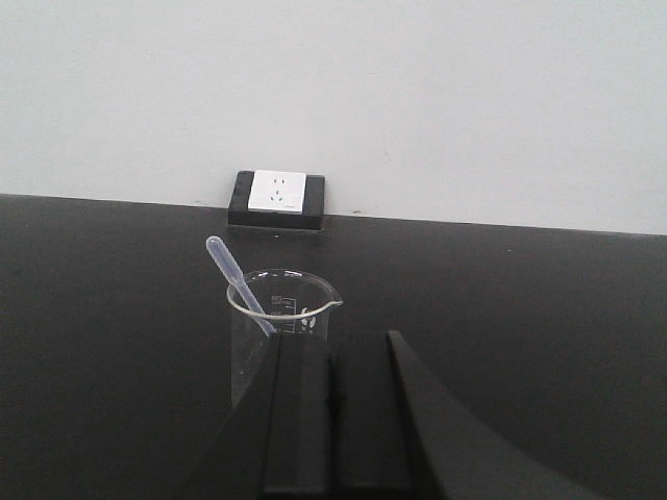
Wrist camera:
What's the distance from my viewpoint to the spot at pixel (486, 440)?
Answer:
7.6 centimeters
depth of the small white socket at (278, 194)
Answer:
81.8 centimeters
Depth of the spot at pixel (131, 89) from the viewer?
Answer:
82.2 centimeters
